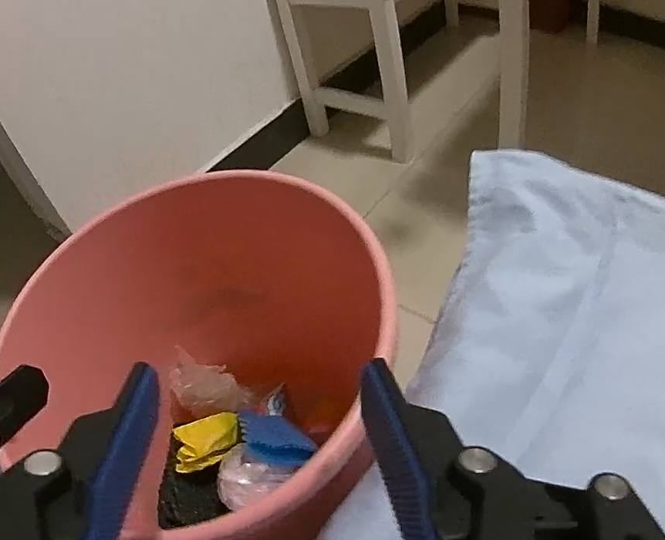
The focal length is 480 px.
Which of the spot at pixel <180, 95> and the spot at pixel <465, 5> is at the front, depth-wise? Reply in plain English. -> Looks like the spot at pixel <180, 95>.
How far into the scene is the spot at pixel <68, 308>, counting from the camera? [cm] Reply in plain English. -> It's 27.6 cm away.
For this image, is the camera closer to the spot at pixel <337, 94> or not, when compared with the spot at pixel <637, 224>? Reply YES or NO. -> NO
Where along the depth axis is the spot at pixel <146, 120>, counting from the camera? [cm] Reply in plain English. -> Its depth is about 83.4 cm.
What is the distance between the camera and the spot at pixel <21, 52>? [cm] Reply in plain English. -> Somewhere near 57.9 cm.
